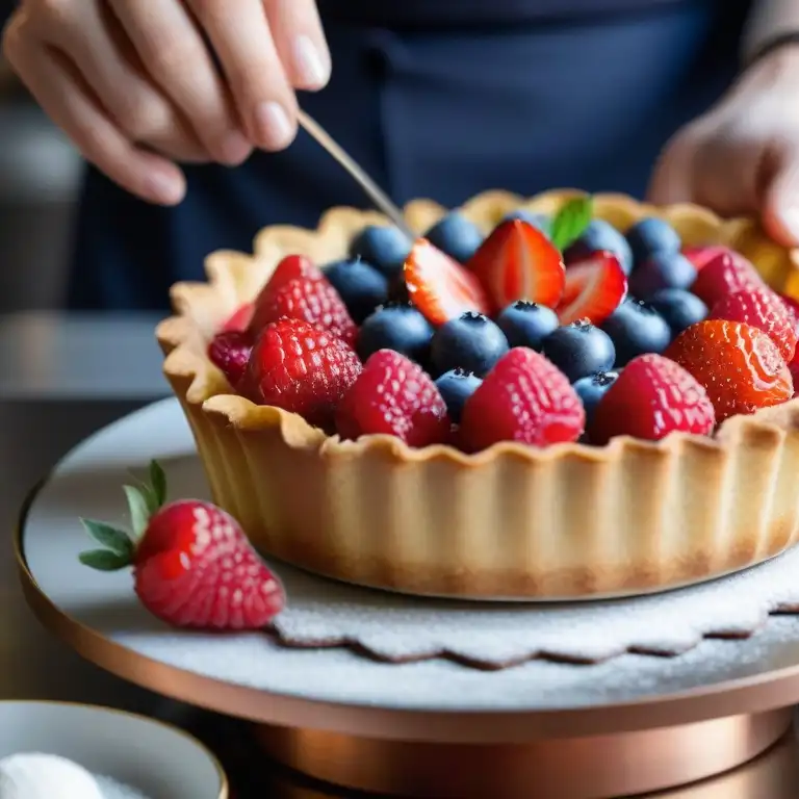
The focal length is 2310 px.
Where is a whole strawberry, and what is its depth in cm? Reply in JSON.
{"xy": [187, 562], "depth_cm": 53.0}
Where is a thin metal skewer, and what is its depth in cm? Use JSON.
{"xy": [356, 173], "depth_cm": 67.7}
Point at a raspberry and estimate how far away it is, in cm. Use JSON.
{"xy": [522, 405], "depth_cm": 55.2}
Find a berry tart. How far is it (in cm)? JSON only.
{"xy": [525, 393], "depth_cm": 55.3}
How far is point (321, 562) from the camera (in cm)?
56.5
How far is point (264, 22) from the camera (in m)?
0.635
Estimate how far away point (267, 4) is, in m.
0.647
